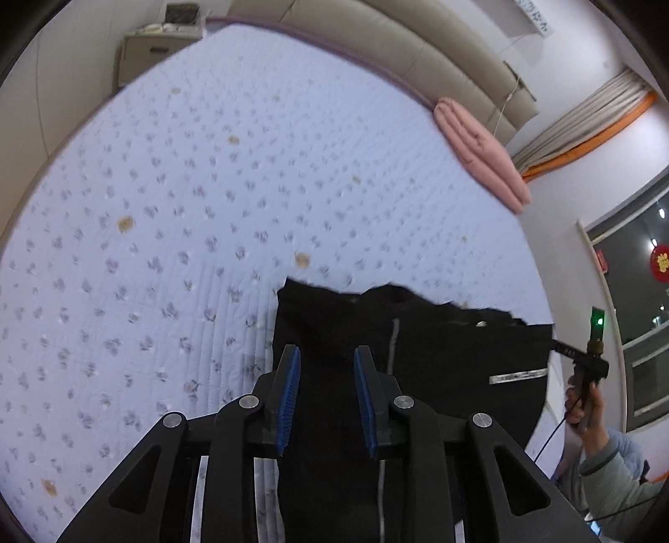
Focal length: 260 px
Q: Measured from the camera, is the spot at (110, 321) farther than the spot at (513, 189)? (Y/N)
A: N
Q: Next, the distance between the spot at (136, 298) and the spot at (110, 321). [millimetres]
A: approximately 37 mm
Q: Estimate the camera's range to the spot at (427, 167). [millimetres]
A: approximately 702 mm
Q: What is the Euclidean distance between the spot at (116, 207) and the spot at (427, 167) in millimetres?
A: approximately 782 mm
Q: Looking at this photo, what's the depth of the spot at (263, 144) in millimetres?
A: approximately 382 mm
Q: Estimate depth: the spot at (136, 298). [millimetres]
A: approximately 203 mm
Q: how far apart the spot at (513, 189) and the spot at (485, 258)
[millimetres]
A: approximately 783 mm
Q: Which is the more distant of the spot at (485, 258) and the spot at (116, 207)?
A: the spot at (485, 258)
